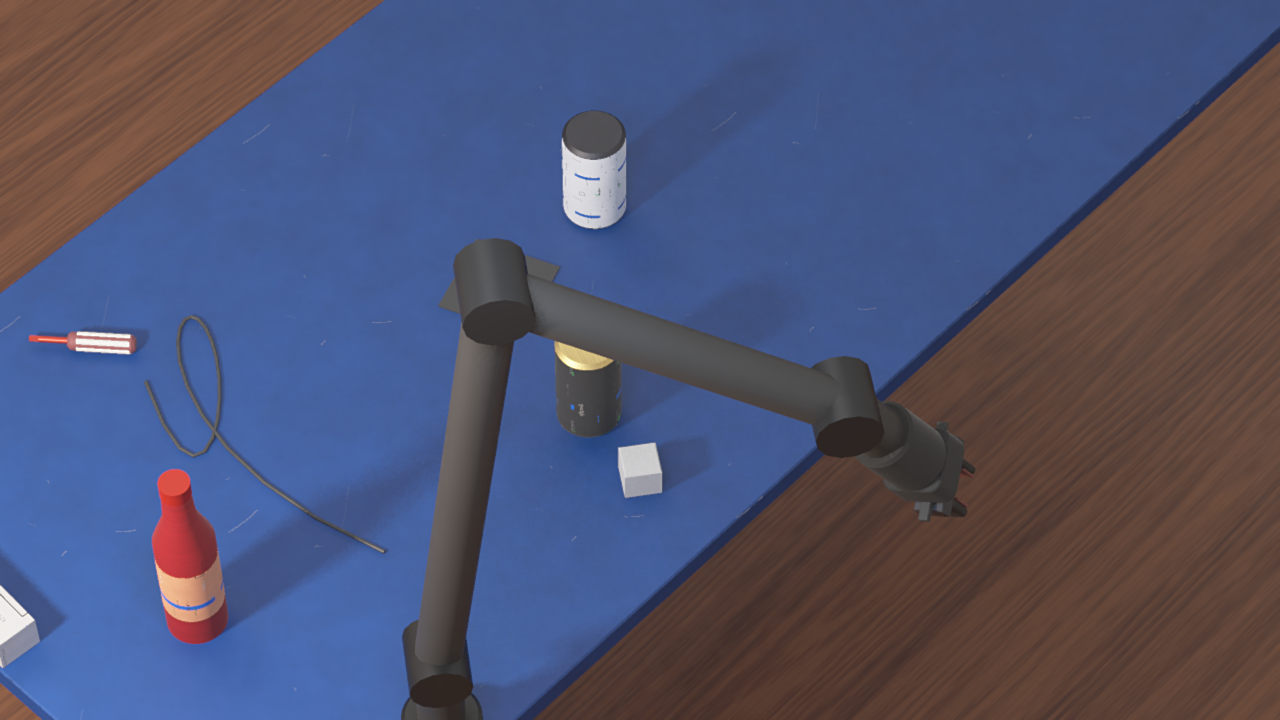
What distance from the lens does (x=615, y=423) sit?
3689 mm

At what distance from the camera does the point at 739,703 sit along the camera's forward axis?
4296mm

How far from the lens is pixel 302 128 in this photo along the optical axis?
3.933 metres

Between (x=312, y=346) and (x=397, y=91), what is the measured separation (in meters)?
0.354

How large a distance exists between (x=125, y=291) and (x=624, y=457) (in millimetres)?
572

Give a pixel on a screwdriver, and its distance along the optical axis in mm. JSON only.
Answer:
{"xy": [93, 342], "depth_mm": 3737}

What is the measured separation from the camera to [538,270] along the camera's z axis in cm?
381.5

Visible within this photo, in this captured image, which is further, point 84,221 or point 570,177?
point 84,221

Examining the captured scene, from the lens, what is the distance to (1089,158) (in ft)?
12.829

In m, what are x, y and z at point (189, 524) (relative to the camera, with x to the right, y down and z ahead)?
(-0.420, 0.153, 3.408)

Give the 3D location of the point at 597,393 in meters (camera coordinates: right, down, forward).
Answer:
(-0.042, 0.033, 3.627)

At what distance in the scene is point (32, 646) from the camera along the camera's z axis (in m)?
3.537

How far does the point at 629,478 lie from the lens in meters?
3.618

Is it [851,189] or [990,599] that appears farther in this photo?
[990,599]

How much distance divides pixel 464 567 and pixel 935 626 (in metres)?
1.255

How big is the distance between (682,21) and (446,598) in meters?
0.992

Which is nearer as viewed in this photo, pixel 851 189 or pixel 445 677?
pixel 445 677

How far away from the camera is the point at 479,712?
11.340 feet

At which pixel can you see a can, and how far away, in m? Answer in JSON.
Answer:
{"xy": [586, 391], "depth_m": 3.622}
